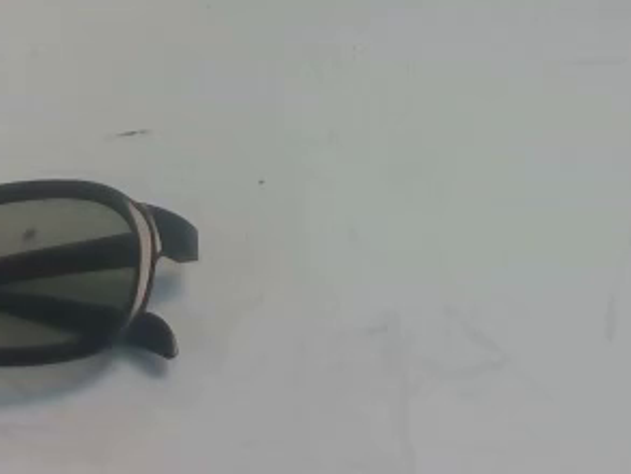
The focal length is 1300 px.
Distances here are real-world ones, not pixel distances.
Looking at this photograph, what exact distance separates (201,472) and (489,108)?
152 mm

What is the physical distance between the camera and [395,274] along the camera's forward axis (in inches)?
13.52

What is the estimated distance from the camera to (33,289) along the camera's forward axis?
13.05 inches

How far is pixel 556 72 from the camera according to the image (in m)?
0.40

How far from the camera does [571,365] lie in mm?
315

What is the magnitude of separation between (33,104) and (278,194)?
0.312ft

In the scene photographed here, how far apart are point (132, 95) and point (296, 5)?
0.07m

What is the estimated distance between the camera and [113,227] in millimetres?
335

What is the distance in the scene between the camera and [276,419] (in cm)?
31.1

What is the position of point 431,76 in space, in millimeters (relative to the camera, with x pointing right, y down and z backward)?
(36, -50, -408)

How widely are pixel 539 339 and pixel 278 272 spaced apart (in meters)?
0.07

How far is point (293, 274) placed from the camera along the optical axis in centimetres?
34.7

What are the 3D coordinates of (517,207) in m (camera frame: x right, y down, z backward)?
(0.056, -0.008, -0.358)

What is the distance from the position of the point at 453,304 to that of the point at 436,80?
98 mm

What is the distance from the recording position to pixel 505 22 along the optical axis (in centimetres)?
42.6

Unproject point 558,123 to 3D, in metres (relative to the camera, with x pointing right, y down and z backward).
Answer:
(0.071, -0.033, -0.384)

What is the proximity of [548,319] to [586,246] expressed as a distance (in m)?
0.03

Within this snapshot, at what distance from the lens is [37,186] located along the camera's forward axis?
347 millimetres
